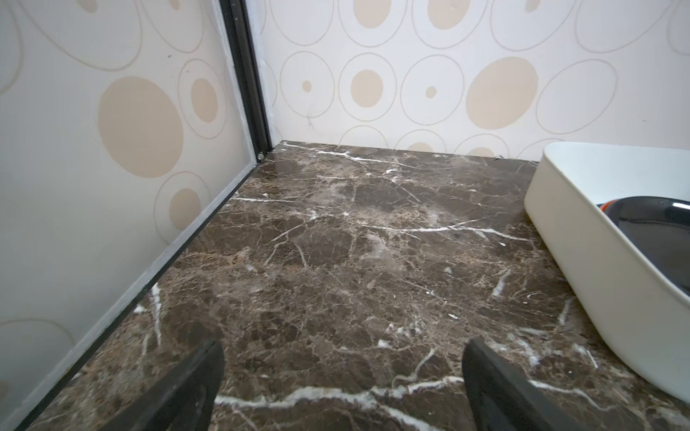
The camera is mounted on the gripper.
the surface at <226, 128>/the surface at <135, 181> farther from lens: surface at <226, 128>
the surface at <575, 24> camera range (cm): 34.9
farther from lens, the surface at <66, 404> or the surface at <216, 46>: surface at <216, 46>
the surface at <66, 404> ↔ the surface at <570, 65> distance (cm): 66.9
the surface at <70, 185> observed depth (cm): 22.1
